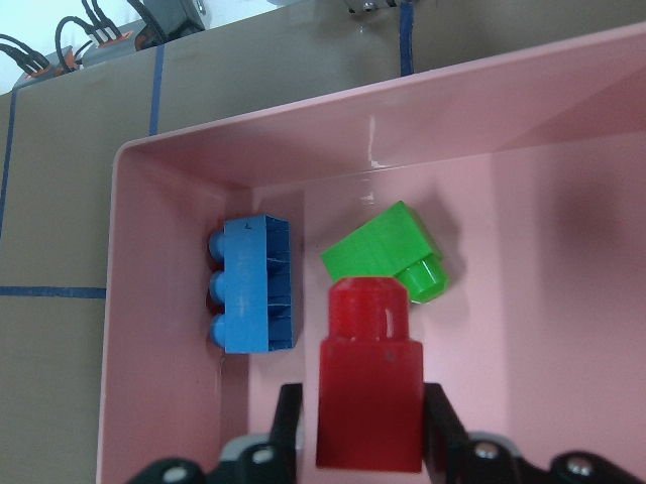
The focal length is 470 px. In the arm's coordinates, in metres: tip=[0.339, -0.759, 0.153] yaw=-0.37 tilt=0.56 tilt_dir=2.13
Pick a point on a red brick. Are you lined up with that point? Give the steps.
Red brick: at (368, 372)
Going straight down, the gripper lands at: (359, 410)
Gap right in the picture ≈ 0.012 m
Gap up in the picture ≈ 0.014 m
Picture right, in the arm's axes = (cos(yaw), sin(yaw)) = (cos(-0.37), sin(-0.37)) = (0.932, -0.362)
Picture up, in the arm's axes = (-sin(yaw), cos(yaw)) = (0.362, 0.932)
Move = gap right × picture right + gap up × picture up = 0.012 × (0.932, -0.362) + 0.014 × (0.362, 0.932) = (0.016, 0.009) m
Target = tip + move = (0.339, -0.759) + (0.016, 0.009) = (0.355, -0.750) m
Distance to move = √(0.016² + 0.009²) = 0.018 m
Lined up (within 0.02 m)? 0.018 < 0.02, so yes
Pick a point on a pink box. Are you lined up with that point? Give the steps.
Pink box: at (486, 111)
Going straight down, the gripper lands at: (359, 410)
Gap right in the picture ≈ 0.040 m
Gap up in the picture ≈ 0.139 m
Picture right, in the arm's axes = (cos(yaw), sin(yaw)) = (cos(-0.37), sin(-0.37)) = (0.932, -0.362)
Picture up, in the arm's axes = (-sin(yaw), cos(yaw)) = (0.362, 0.932)
Move = gap right × picture right + gap up × picture up = 0.040 × (0.932, -0.362) + 0.139 × (0.362, 0.932) = (0.088, 0.115) m
Target = tip + move = (0.339, -0.759) + (0.088, 0.115) = (0.427, -0.644) m
Distance to move = √(0.088² + 0.115²) = 0.145 m
Lined up (within 0.02 m)? 0.145 ≥ 0.02, so no
